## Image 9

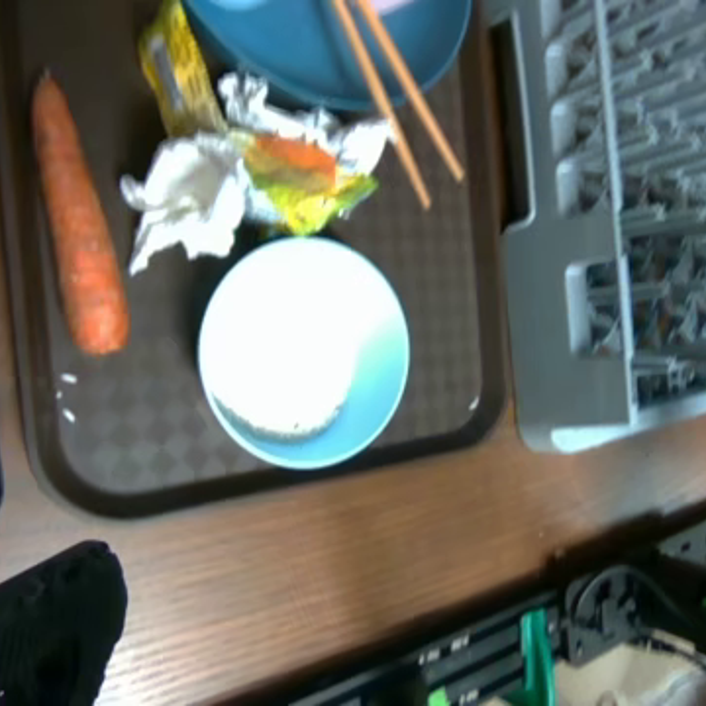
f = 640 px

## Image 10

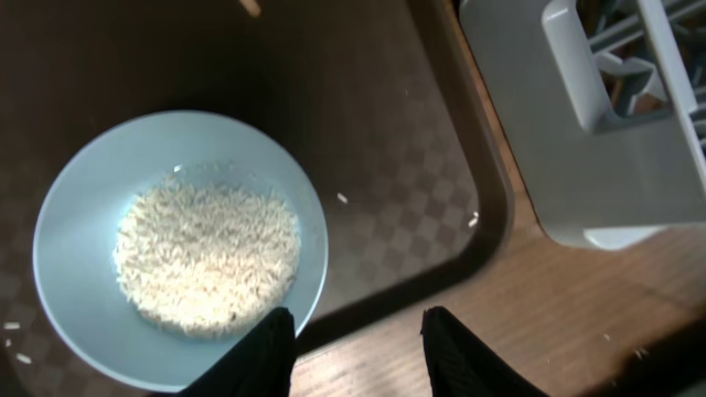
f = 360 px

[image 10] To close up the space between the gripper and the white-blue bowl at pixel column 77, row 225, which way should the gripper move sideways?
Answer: Left.
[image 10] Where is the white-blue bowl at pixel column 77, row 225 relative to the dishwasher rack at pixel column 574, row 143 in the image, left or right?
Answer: Left.
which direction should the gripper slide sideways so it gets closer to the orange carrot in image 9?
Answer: Left.
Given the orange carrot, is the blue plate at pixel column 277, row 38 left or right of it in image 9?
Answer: Right.
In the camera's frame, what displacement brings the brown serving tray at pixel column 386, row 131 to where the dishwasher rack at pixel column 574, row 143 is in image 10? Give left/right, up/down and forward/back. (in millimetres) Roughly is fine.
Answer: 92 millimetres to the right; 12 millimetres down; 34 millimetres back.
